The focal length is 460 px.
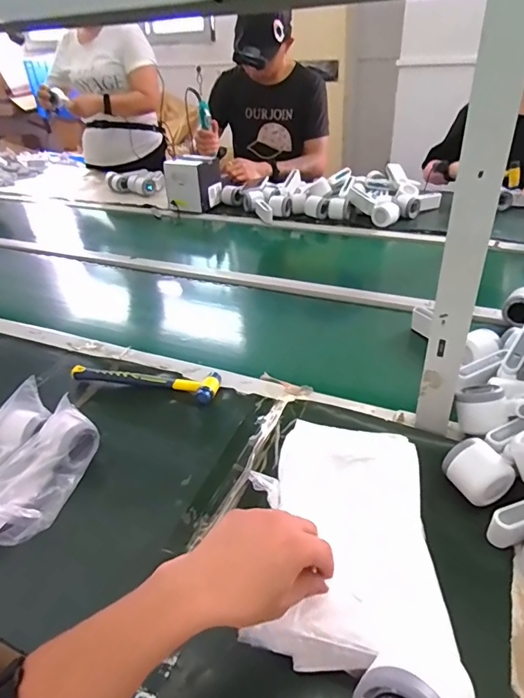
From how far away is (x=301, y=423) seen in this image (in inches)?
21.66

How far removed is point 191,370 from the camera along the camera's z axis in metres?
0.760

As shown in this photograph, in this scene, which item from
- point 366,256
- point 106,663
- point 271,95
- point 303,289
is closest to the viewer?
point 106,663

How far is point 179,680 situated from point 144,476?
0.801 feet

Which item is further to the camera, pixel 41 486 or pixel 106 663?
pixel 41 486

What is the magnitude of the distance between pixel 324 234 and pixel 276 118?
63.0cm

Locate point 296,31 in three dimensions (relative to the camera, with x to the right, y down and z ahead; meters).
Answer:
(0.162, -1.506, 2.186)

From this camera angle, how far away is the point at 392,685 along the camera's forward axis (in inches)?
10.25

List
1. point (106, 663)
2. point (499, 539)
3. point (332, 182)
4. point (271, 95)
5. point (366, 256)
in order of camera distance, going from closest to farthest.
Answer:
1. point (106, 663)
2. point (499, 539)
3. point (332, 182)
4. point (271, 95)
5. point (366, 256)

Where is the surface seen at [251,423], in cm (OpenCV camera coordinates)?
(-1.5, 10.5, 65.4)

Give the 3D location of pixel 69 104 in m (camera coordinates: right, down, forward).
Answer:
(-0.711, -0.905, 1.702)

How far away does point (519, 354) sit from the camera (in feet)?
2.094

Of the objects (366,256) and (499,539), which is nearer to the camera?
(499,539)

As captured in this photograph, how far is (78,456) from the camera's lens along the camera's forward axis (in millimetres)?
591

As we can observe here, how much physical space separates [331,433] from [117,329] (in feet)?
5.909

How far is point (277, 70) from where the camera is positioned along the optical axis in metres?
1.549

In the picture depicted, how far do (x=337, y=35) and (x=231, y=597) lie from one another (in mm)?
2599

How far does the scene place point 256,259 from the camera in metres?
1.989

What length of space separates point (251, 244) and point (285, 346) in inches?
30.08

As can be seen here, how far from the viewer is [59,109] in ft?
5.720

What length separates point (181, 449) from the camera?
0.626m

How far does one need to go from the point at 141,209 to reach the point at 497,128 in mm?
1321

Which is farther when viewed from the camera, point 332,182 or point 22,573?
point 332,182
